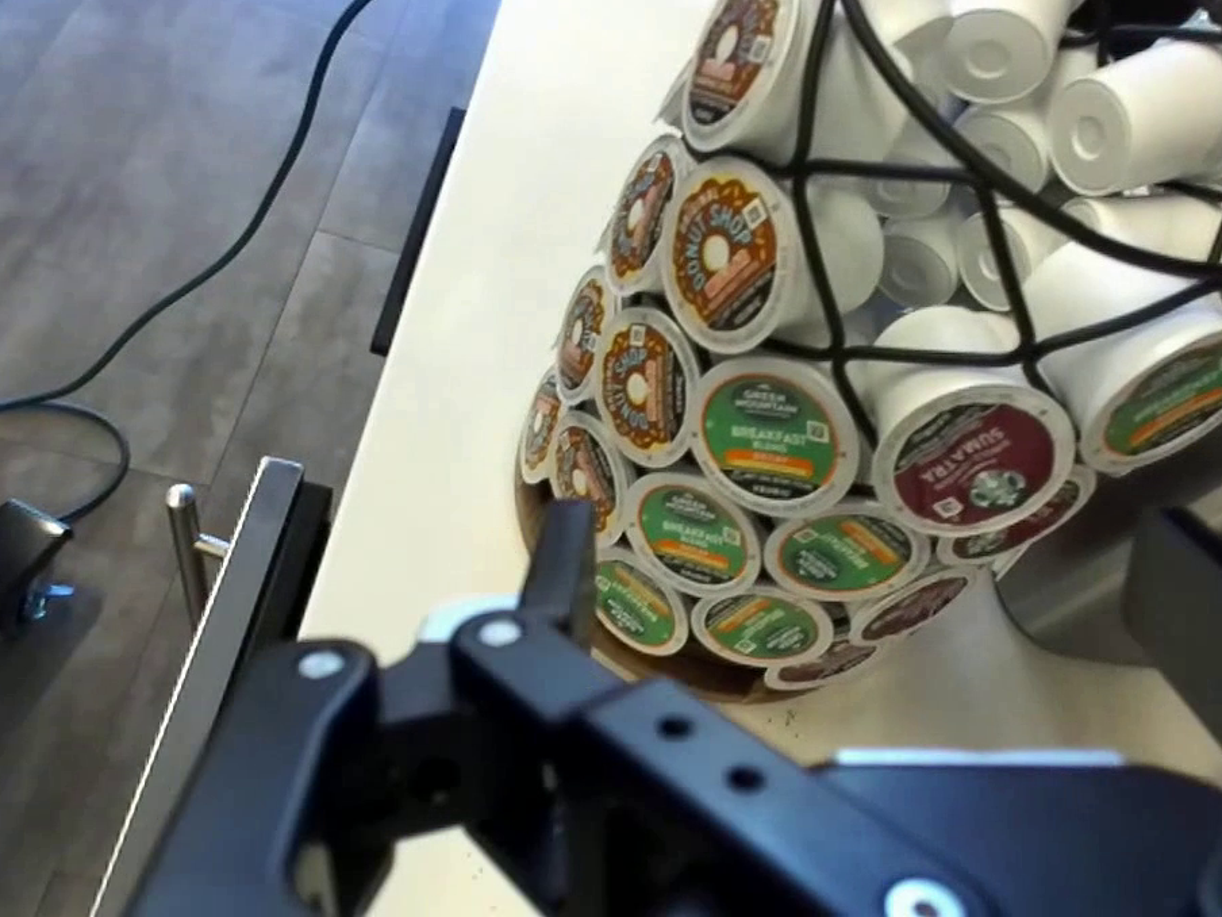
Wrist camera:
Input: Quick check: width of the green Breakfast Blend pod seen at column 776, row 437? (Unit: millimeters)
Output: 47
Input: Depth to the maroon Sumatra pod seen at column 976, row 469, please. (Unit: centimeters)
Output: 25.1
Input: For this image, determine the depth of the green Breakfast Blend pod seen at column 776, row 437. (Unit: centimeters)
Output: 27.5
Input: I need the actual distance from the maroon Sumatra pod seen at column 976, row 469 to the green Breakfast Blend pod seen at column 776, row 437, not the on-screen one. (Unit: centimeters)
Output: 5.4
